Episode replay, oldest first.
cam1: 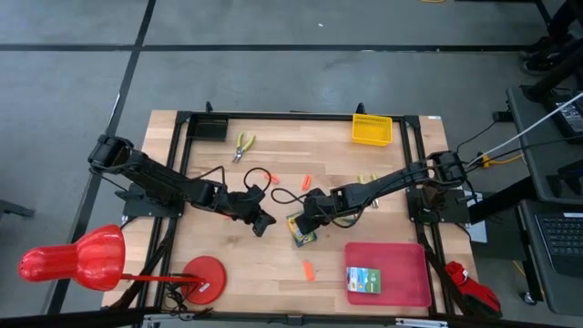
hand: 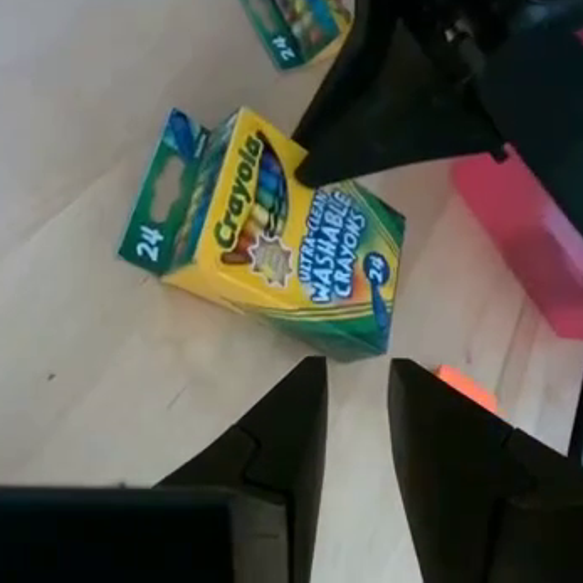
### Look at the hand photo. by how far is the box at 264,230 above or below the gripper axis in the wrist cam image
Jog 4 millimetres up.

